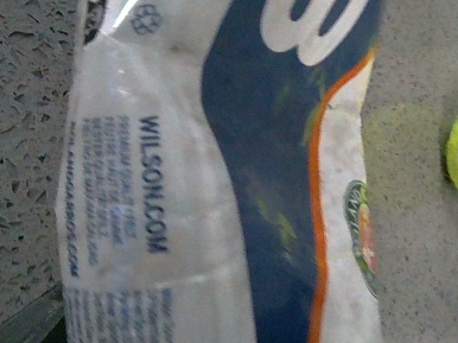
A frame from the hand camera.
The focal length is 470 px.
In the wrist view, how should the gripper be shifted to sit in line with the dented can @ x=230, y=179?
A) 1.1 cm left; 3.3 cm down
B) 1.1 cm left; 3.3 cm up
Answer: B) 1.1 cm left; 3.3 cm up
